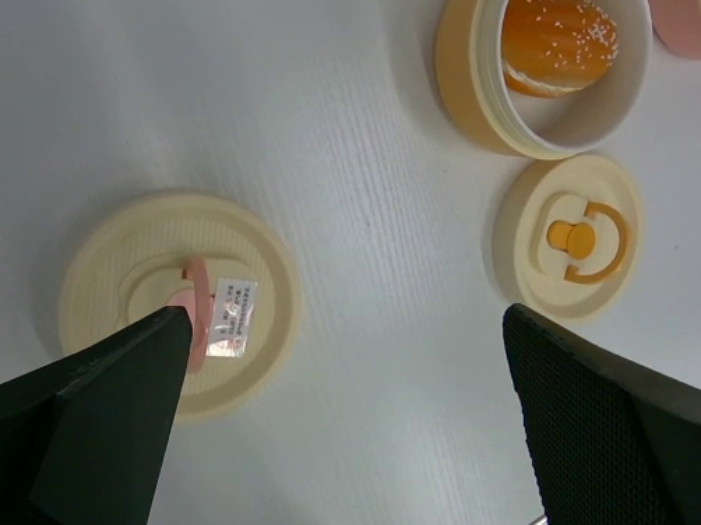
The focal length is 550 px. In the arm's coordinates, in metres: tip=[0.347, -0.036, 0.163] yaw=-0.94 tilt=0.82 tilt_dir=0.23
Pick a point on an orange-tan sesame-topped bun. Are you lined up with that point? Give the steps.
Orange-tan sesame-topped bun: pixel (559, 39)
Spot straight below the gripper: (241, 255)
Error right in the image ≈ 0.154 m
Error up in the image ≈ 0.106 m
Image right, in the arm's axes = (cos(yaw), sin(yaw)) = (cos(-0.94), sin(-0.94)) = (0.590, -0.808)
Image up, in the arm's axes = (-sin(yaw), cos(yaw)) = (0.808, 0.590)
Move = error right × image right + error up × image up = 0.154 × (0.590, -0.808) + 0.106 × (0.808, 0.590) = (0.177, -0.062) m
Target = tip + move = (0.347, -0.036) + (0.177, -0.062) = (0.524, -0.098) m
Distance to move = √(0.177² + (-0.062)²) = 0.188 m
Lined up (within 0.02 m)? 0.188 ≥ 0.02, so no
